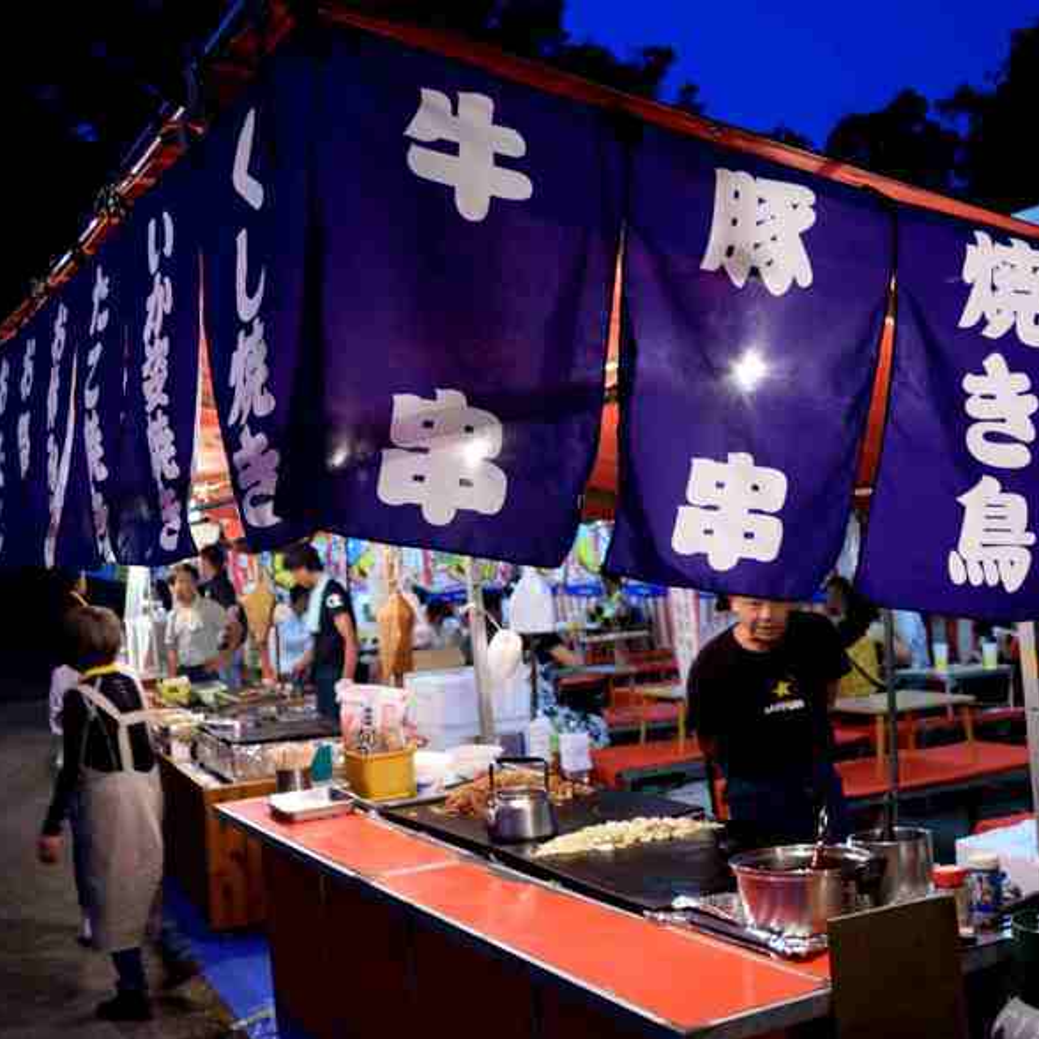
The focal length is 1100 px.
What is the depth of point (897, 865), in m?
3.453
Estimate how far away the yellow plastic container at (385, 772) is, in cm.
603.5
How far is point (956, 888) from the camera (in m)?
3.557
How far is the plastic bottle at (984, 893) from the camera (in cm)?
355.9
